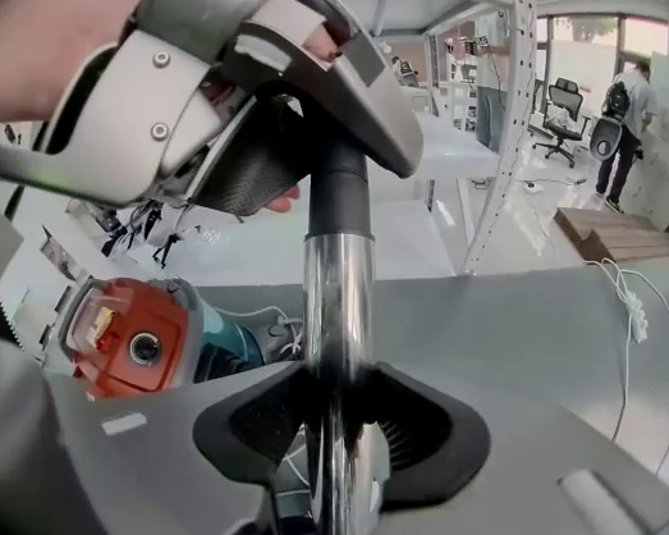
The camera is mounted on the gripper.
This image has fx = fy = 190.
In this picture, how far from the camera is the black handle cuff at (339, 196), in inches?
3.6 inches
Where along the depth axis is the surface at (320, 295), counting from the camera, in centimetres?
9.0 centimetres
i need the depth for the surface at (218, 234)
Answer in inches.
55.3 inches
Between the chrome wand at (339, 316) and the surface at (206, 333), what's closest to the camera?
The chrome wand at (339, 316)
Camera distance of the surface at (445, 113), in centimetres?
57.7 centimetres
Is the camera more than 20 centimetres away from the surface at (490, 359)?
Yes
